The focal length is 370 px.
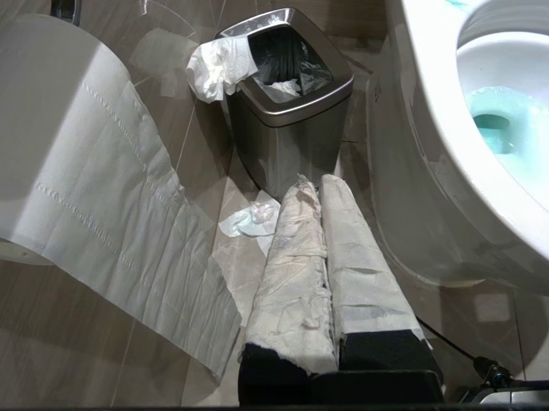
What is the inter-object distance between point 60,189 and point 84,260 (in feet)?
0.125

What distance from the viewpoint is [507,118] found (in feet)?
1.946

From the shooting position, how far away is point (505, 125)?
59.9 centimetres

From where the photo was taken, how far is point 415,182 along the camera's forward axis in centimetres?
50.3

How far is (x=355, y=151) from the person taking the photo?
0.854m

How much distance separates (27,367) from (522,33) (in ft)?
2.305

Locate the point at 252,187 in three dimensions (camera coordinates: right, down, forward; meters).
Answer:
(-0.047, -0.039, 0.817)

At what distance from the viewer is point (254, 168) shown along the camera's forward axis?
729 millimetres

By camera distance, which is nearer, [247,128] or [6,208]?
[6,208]

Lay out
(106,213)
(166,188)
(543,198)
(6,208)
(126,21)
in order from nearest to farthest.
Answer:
(6,208) → (106,213) → (166,188) → (126,21) → (543,198)

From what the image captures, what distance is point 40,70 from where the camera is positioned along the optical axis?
15.7 centimetres

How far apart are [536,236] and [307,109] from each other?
0.337 metres

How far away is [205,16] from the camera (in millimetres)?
580

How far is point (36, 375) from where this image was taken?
276 millimetres

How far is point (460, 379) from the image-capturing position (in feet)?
2.055

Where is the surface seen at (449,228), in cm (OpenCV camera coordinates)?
(21.2, 2.8, 43.8)

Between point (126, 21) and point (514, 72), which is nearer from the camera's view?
point (126, 21)

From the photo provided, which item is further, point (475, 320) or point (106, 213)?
point (475, 320)

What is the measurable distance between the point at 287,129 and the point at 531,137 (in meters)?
0.381

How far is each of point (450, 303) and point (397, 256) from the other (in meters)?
0.131

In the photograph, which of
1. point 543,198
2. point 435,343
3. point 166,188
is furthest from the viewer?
point 435,343

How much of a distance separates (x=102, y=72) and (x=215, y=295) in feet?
0.920

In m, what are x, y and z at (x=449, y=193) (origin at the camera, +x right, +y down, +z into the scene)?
(0.186, -0.012, 0.384)
